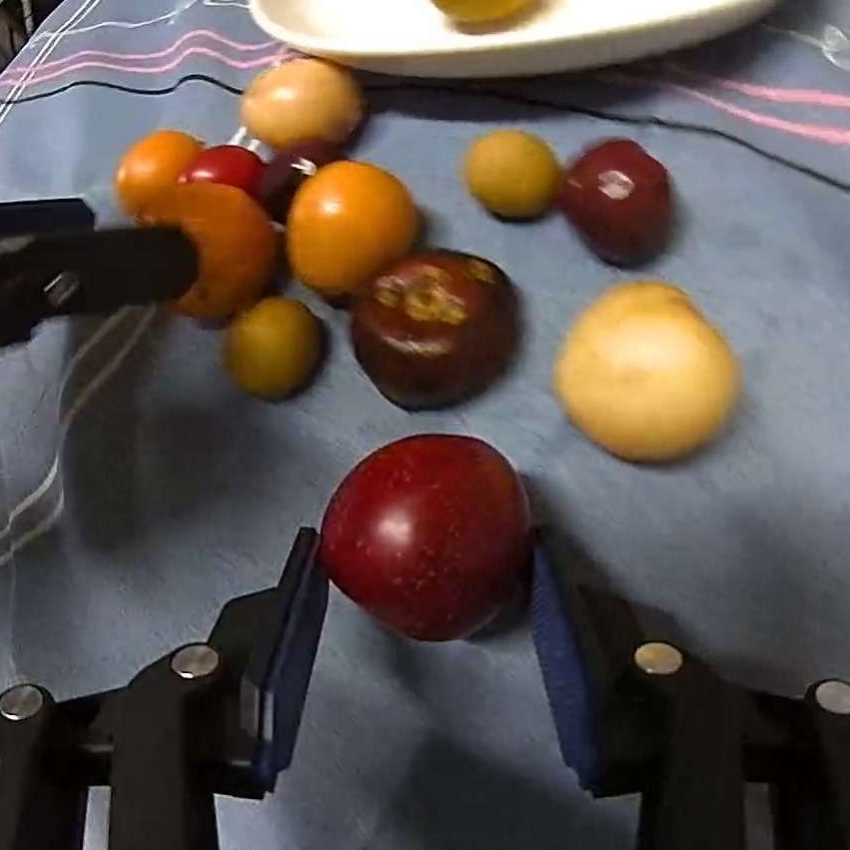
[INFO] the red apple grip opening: 3.8 cm.
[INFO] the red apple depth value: 9.9 cm.
